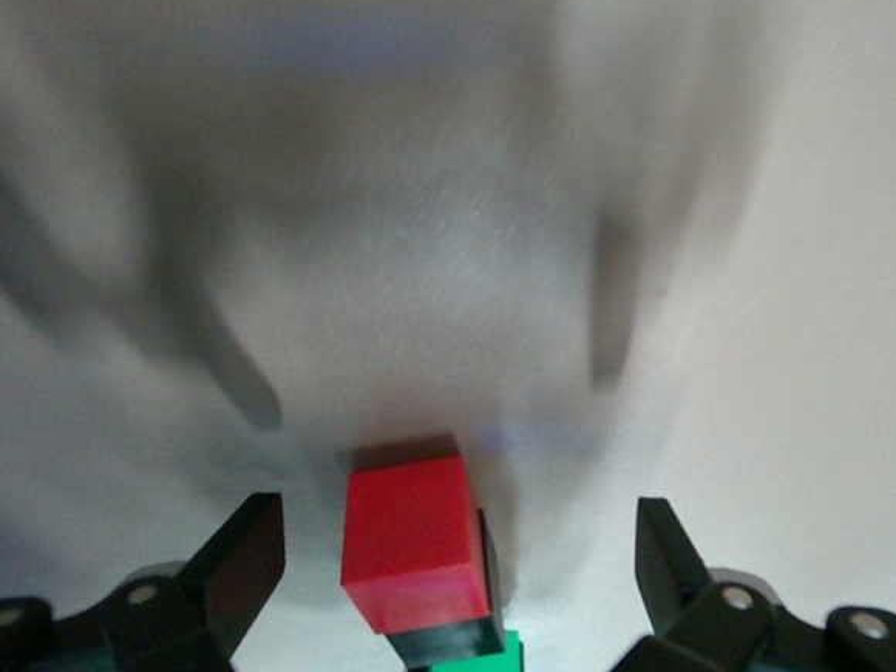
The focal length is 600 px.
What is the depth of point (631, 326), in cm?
15.0
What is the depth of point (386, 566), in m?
0.153
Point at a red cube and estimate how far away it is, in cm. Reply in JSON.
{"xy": [413, 555], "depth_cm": 15.5}
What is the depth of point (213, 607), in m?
0.114
